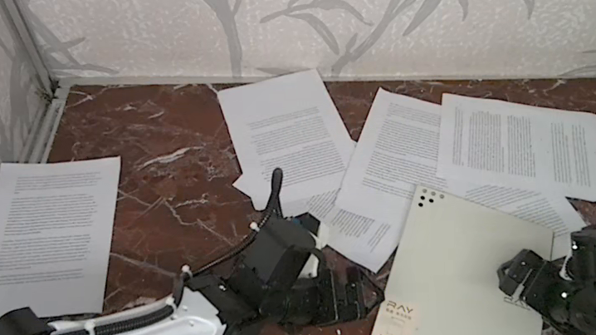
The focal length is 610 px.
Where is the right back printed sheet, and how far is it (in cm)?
(558, 151), 113.8 cm
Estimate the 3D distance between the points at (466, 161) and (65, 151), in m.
0.74
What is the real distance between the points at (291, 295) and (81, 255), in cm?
43.1
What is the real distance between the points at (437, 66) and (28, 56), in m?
0.80
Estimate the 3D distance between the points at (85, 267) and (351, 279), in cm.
46.1
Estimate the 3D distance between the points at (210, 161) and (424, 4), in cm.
49.7
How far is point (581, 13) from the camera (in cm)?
116.6
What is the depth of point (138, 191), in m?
1.08
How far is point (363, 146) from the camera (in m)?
1.14
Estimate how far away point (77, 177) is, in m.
1.10
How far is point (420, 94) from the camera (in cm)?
122.5
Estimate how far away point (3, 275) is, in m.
0.97
